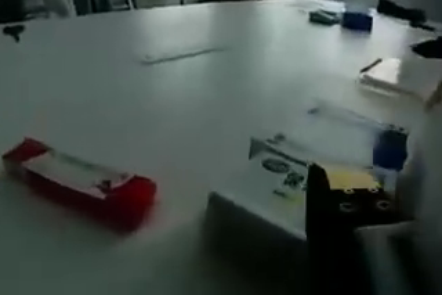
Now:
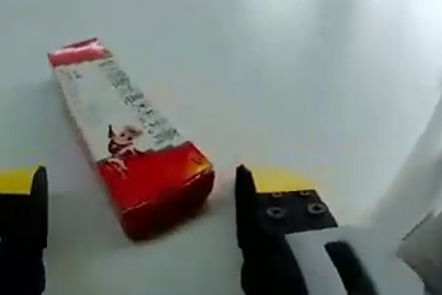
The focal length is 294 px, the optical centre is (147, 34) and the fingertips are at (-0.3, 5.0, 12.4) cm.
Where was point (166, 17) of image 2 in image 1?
[64, 105]
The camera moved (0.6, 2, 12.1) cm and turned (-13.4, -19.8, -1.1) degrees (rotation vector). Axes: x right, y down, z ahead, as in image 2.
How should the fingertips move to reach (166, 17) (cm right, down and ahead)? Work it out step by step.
Same point in image 1: (64, 105)
Lens distortion: too large to triangulate
Depth ~ 30.6 cm
Right of the camera = (x - centre x) * depth / focal length = (166 - 147) * 30.6 / 294 = 2.0 cm
Down from the camera = (y - centre y) * depth / focal length = (17 - 34) * 30.6 / 294 = -1.8 cm
Offset = (right, down, depth) - fingertips = (2.0, -1.8, 30.6) - (-0.3, 5.0, 12.4) = (2.3, -6.8, 18.2) cm
Between the fingers? no
